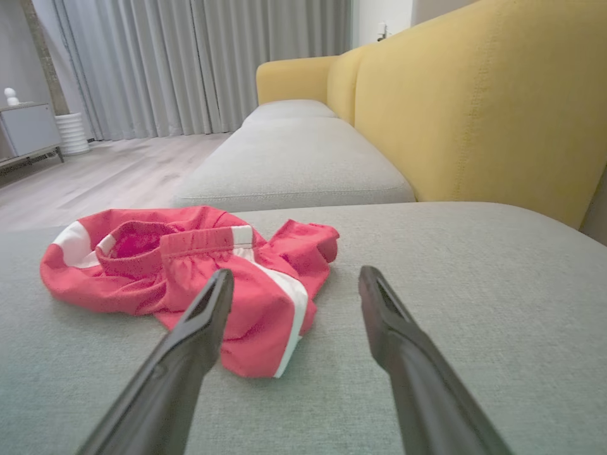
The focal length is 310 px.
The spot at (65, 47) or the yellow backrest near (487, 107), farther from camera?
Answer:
The spot at (65, 47) is deeper.
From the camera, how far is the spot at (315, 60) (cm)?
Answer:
It's 276.7 cm away.
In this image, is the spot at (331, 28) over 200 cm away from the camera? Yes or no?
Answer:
Yes.
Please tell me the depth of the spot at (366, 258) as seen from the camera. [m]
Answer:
Looks like 0.328 m.
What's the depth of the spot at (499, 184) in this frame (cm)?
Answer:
60.6 cm.
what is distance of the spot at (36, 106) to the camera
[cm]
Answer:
It's about 242.4 cm away.
